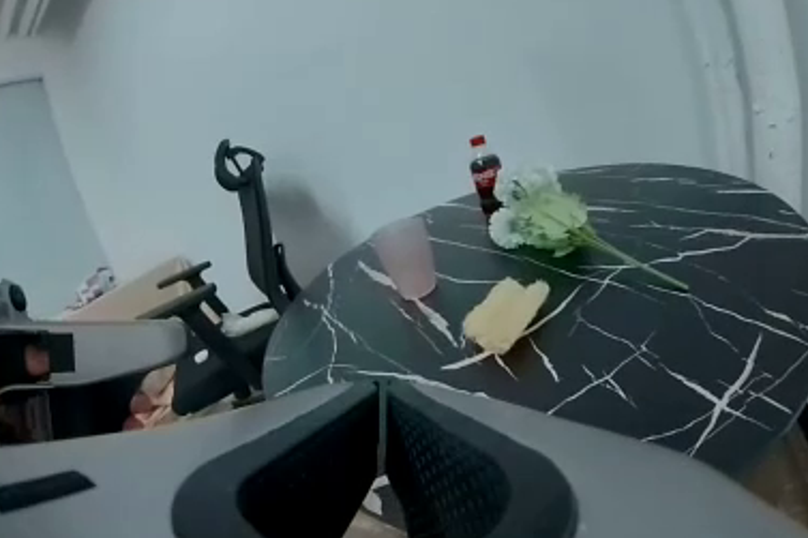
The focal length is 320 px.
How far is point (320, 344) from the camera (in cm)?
41.4
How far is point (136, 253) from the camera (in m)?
1.84
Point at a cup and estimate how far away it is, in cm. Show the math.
Pixel: (401, 245)
Endpoints: (384, 271), (432, 247)
Apparent size = √((432 - 384)² + (271 - 247)²) = 54 px
True size ≈ 7.3 cm
Distance = focal length · true size / apparent size = 320 · 7.3 / 54 = 43.3 cm
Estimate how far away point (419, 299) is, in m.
0.44
